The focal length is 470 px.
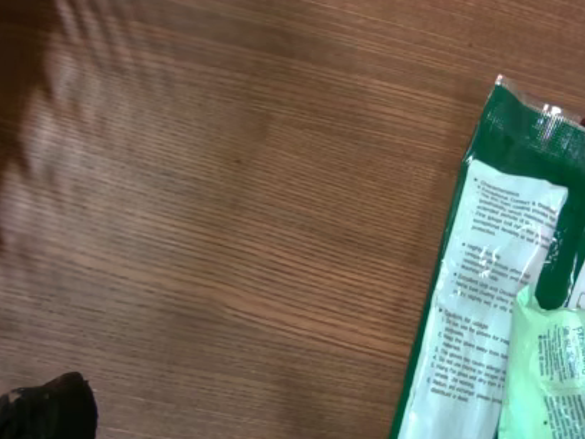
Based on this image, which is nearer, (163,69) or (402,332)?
(402,332)

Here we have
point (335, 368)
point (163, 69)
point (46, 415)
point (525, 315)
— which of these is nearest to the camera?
point (46, 415)

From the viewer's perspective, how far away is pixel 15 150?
0.786 feet

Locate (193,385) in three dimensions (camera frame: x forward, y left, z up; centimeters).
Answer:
(22.0, 4.5, -7.7)

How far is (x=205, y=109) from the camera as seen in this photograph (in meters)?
0.24

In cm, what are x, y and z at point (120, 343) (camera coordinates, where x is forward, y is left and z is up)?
(22.4, 7.8, -5.7)

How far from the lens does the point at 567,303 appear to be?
8.25 inches

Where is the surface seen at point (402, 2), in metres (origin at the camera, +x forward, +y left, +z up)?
(0.255, -0.061, 0.121)

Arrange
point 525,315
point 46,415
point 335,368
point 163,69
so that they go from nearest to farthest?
point 46,415, point 525,315, point 335,368, point 163,69

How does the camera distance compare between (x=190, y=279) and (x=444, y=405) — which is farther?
(x=190, y=279)

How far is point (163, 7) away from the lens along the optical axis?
253 millimetres

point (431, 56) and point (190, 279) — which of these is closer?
point (190, 279)

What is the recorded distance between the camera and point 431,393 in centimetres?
20.1

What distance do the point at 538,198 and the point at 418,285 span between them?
74 mm

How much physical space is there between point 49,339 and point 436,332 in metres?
0.18

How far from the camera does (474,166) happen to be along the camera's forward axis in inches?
8.81

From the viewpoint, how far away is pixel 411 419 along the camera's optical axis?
20.0cm

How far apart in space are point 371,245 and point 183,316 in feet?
0.31

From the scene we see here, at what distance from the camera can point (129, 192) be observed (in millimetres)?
236

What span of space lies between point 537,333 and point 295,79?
171 millimetres

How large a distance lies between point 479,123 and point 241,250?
13.7cm

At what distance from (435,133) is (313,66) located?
0.241 ft

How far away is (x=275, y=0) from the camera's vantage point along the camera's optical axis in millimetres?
254
